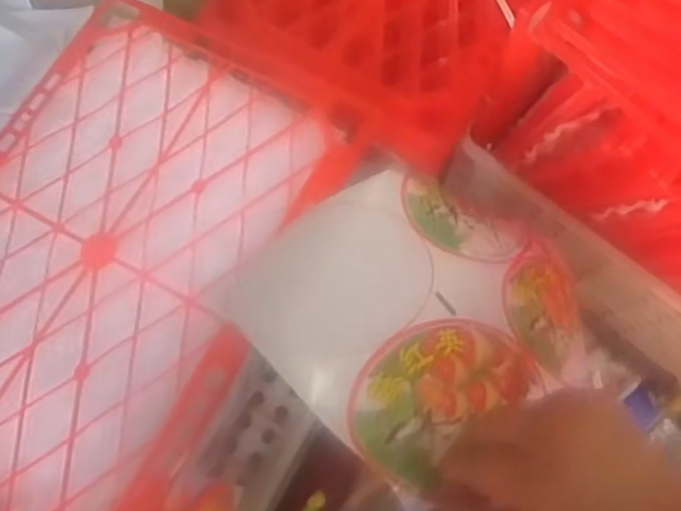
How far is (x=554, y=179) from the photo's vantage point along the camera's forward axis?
2.473 feet

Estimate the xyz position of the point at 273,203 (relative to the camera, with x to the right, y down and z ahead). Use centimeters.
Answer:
(-5.3, -4.4, 56.3)

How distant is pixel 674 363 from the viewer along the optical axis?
912mm

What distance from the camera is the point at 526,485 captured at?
0.341m

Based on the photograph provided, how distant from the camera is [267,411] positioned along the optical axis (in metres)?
0.711

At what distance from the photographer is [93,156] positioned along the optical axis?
23.61 inches

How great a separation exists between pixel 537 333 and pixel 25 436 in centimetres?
39.1

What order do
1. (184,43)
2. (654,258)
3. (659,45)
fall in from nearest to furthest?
(659,45)
(184,43)
(654,258)

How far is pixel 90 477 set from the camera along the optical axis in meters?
0.549

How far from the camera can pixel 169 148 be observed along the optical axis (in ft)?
1.937

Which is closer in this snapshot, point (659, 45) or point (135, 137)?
point (659, 45)

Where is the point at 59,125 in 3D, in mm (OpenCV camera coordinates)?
(-242, -115, 610)

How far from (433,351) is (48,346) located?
0.301 metres

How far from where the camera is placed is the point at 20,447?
55.4cm

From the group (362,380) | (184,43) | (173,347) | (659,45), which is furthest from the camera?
(184,43)

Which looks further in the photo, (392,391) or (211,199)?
(211,199)

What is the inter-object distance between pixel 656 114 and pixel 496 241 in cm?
17.4

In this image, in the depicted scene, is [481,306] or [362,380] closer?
[362,380]

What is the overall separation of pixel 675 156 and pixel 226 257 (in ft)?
1.287

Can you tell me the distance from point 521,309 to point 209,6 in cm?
43.4

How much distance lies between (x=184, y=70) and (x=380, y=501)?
39.7cm

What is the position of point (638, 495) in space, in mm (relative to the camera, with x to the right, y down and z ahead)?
(138, 109, 324)

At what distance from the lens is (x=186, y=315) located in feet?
1.846
